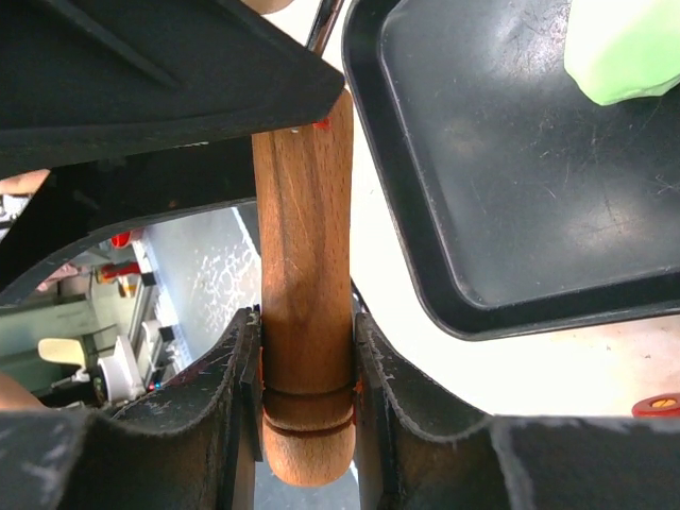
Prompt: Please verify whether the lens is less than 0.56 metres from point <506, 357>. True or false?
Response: True

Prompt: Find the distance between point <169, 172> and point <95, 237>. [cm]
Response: 3.4 centimetres

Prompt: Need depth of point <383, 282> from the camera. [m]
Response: 0.374 metres

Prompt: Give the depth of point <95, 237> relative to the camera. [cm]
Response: 15.6 centimetres

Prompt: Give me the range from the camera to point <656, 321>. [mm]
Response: 222 millimetres

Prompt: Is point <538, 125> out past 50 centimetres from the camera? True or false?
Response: False

